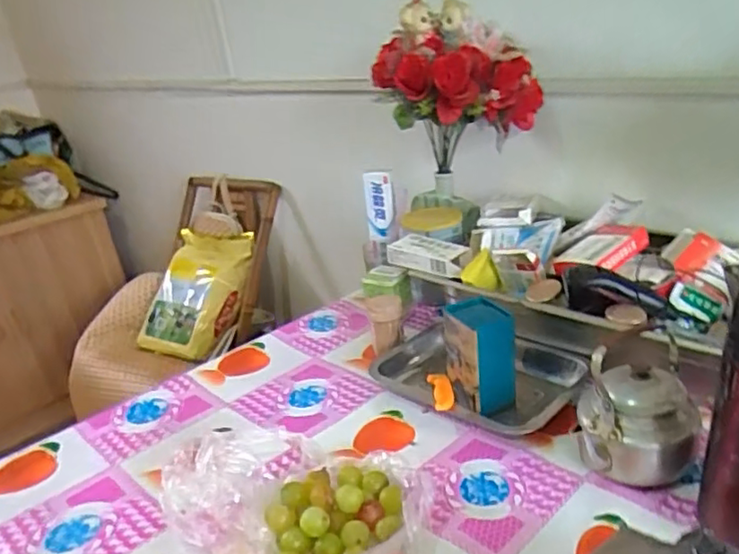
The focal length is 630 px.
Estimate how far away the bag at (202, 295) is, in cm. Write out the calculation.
Edges: (242, 233), (191, 360)
Physical span ≈ 37.4 cm
Span in the image = √((242 − 191)² + (360 − 233)²) = 137 px
Depth = focal length × physical span / span in the image = 630 × 37.4 / 137 = 172.0 cm
